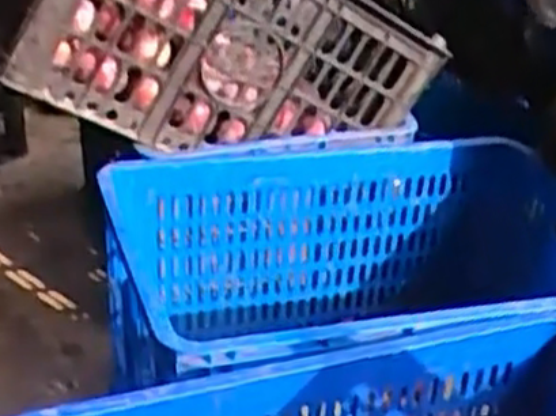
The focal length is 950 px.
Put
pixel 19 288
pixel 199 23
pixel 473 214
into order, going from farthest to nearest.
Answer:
pixel 19 288 > pixel 473 214 > pixel 199 23

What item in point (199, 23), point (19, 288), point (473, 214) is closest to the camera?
point (199, 23)

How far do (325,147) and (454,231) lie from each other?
0.713ft

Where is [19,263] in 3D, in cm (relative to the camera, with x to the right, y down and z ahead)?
(-37.7, 8.2, 143.3)

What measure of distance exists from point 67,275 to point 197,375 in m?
0.667

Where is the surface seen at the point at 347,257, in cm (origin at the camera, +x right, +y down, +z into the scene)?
(9.1, 6.5, 123.4)

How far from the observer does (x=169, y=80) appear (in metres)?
1.102

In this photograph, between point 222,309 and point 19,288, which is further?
point 19,288

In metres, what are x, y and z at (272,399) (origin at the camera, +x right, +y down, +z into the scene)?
(-0.004, 0.159, 0.786)

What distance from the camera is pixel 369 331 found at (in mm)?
837

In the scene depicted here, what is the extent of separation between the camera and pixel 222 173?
1122 mm

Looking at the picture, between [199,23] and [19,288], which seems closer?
[199,23]

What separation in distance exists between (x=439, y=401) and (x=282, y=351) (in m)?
0.171

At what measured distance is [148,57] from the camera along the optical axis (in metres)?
1.093

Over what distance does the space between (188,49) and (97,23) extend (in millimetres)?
105

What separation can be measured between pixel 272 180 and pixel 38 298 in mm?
438

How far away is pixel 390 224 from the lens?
1.225m

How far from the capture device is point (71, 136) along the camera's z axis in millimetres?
1800

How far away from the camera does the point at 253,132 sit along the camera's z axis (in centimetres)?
117.9

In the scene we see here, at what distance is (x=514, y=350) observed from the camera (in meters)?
0.873

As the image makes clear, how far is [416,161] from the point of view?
3.857ft

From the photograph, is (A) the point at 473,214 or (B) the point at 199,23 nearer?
(B) the point at 199,23

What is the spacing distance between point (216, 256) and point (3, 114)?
0.628 meters
